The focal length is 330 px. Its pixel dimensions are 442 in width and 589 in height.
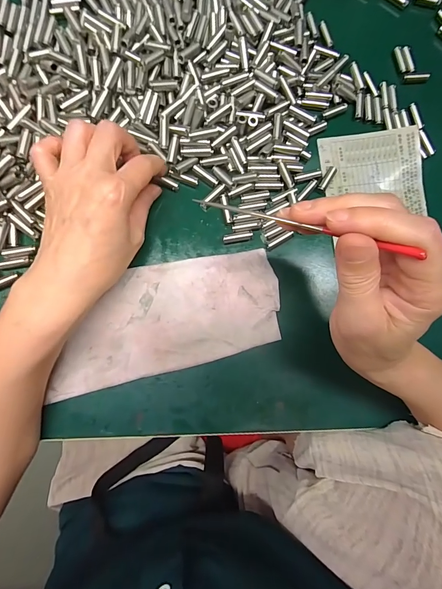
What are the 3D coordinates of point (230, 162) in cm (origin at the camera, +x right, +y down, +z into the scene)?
(0.8, -11.3, 27.8)

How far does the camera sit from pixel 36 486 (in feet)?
1.49

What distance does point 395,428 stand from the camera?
0.830 feet

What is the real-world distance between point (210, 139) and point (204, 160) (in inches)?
0.67

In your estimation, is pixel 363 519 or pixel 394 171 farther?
pixel 394 171

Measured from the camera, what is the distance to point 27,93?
0.26 meters

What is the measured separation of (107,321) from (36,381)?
0.06m

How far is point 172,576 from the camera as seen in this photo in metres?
0.20

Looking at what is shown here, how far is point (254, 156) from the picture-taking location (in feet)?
0.90

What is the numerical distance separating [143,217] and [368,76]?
0.24m

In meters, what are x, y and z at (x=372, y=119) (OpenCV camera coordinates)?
(0.137, -0.158, 0.284)

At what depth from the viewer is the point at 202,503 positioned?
34.2 cm

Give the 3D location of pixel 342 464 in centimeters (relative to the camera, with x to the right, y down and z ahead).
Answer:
(9.2, 12.8, 24.7)

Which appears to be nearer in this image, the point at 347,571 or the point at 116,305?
the point at 347,571

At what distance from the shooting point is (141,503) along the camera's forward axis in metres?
0.36

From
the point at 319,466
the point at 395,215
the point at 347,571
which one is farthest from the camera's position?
the point at 319,466

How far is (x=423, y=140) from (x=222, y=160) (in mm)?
182

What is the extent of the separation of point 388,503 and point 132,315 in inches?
8.64

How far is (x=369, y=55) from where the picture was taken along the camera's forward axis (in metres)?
0.29

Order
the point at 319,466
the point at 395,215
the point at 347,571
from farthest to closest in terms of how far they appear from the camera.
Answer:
the point at 319,466, the point at 347,571, the point at 395,215

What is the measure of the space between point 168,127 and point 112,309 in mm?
153

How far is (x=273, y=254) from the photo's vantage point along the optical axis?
0.915 ft
